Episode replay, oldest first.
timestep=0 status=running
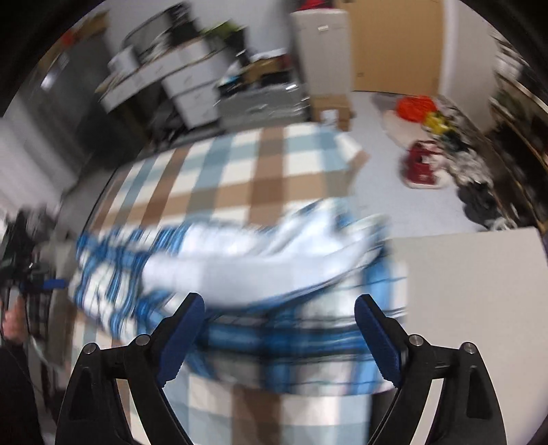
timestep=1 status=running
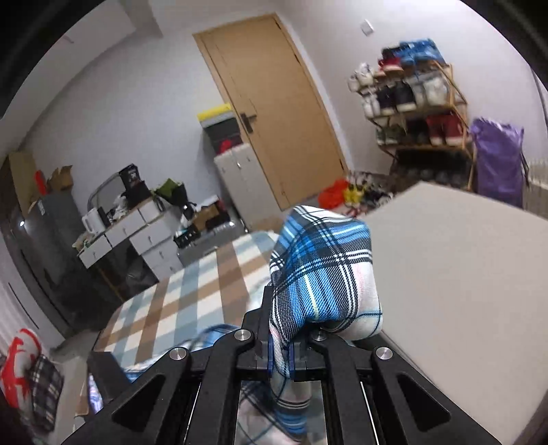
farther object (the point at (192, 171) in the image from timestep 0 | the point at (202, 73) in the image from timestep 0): The point at (202, 73) in the image from timestep 0
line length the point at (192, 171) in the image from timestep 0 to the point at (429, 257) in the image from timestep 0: 45.5 cm
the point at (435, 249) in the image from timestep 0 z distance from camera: 19.9 cm
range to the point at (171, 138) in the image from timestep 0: 139.5 cm
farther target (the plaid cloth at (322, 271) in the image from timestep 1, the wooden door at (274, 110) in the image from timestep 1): The wooden door
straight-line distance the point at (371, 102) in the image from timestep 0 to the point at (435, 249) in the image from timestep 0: 150.8 cm
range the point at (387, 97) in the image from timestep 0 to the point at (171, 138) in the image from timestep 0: 173.9 cm
